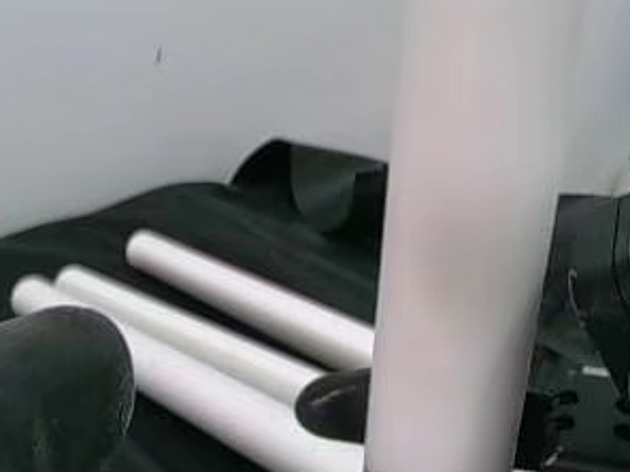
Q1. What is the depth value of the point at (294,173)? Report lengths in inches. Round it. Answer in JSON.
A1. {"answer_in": 29}

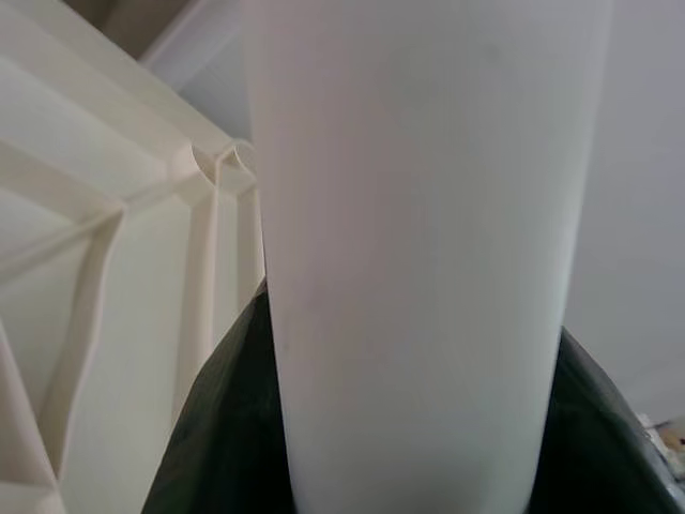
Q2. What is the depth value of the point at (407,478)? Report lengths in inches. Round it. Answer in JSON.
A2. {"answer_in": 2}

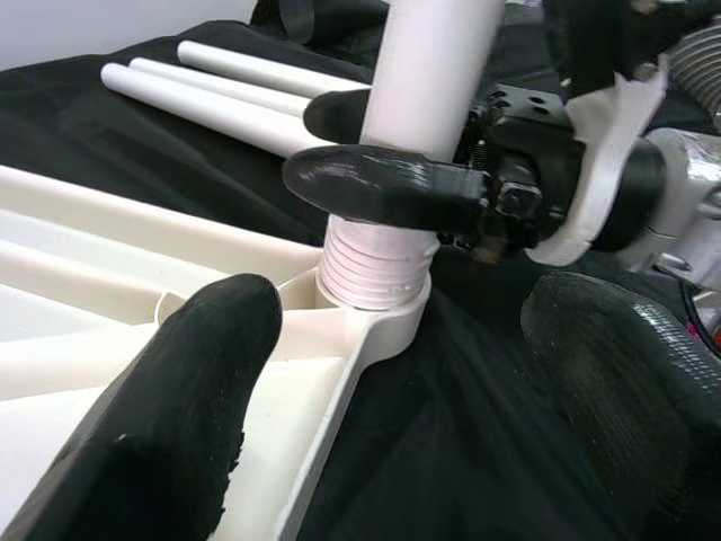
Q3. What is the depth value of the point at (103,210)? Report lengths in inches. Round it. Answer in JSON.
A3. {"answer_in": 11}

